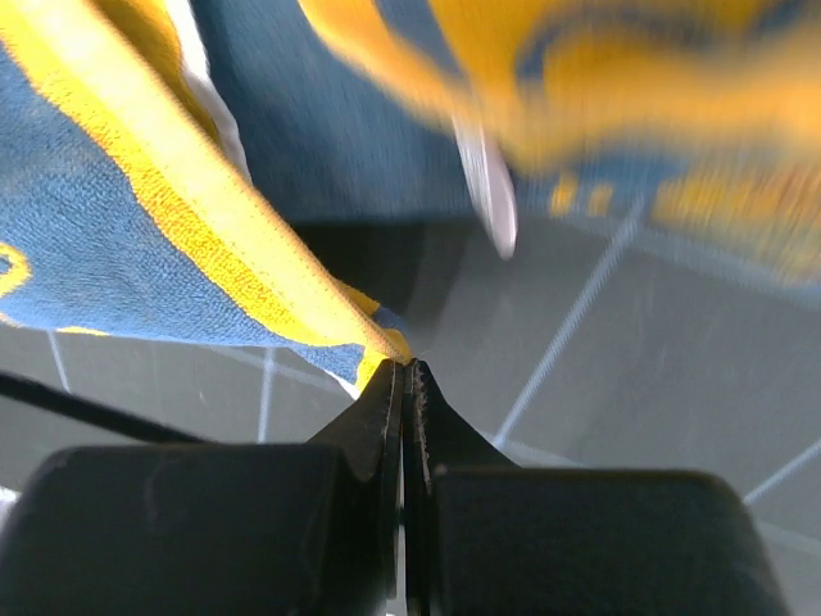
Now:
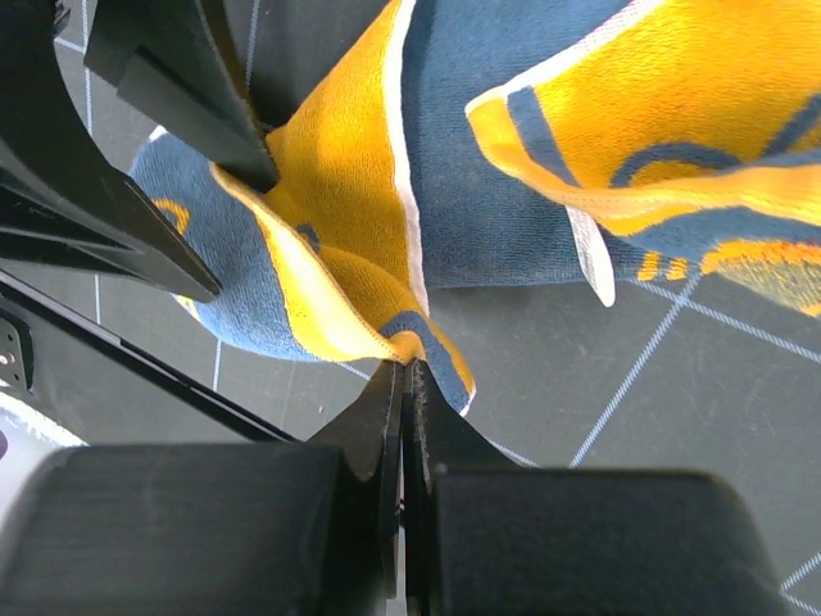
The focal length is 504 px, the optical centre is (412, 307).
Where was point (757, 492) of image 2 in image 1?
[707, 432]
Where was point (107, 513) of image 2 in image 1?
on the gripper
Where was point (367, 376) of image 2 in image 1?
[247, 355]
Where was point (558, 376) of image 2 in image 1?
[479, 335]
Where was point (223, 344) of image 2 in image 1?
[58, 333]
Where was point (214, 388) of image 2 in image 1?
[65, 386]
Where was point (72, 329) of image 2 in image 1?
out of view
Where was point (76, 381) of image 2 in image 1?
out of view
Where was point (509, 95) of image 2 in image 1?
out of view
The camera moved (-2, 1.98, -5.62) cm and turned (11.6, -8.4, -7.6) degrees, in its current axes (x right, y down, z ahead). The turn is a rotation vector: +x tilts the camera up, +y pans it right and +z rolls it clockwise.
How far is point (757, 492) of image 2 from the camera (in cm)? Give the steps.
Same point in image 1: (707, 432)
Lens distortion: small
With the camera's turn undone = (707, 432) rotated by (-11.6, 8.4, 7.6) degrees = (819, 622)
Parallax in y = 622 - 492 = 130 px
Pixels from centre = 622 - 307 = 315 px
Depth = (focal length * move down - pixels from centre * move ahead) / parallax = (504 * 1.98 - 315 * (-5.62)) / 130 = (997.92 - (-1770.3)) / 130 = 2768.22 / 130 = 21.3 cm
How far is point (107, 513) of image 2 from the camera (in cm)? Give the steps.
Same point in image 1: it moves with the camera, so can't triangulate
Depth by eye: about 3.1 cm
